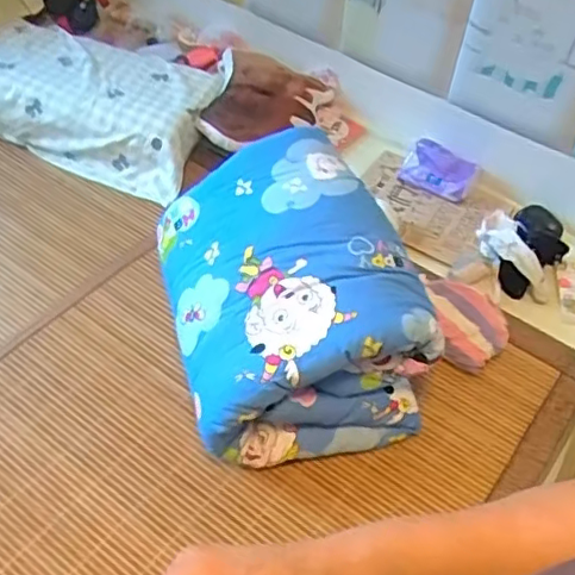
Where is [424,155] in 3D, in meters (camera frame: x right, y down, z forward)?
(0.263, -0.254, 1.344)

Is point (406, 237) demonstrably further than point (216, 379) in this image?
Yes

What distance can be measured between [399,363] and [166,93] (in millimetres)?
789

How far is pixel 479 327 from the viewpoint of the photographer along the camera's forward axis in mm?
1086

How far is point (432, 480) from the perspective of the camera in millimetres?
952

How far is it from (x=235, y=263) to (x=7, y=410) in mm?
399

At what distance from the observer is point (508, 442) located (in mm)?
998

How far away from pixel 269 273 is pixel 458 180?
1.798ft

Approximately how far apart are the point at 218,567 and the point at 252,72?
4.074 feet

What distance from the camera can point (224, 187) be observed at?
3.276 ft

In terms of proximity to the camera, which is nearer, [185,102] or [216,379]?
[216,379]

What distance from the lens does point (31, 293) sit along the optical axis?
3.733ft

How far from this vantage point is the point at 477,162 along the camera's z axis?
1.34 metres

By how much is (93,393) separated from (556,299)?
76.9 centimetres

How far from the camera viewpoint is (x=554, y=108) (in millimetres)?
1197

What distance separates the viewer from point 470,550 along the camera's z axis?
0.36m

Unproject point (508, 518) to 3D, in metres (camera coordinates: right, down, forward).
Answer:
(0.120, 0.125, 0.372)

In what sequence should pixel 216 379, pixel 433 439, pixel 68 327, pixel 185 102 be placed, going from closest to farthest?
pixel 216 379
pixel 433 439
pixel 68 327
pixel 185 102

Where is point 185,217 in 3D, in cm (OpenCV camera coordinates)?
(-14.8, -10.1, 100.3)

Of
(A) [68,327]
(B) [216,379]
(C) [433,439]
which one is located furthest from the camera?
(A) [68,327]

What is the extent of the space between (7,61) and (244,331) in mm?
915

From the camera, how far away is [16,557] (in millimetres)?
847

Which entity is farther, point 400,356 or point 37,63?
point 37,63
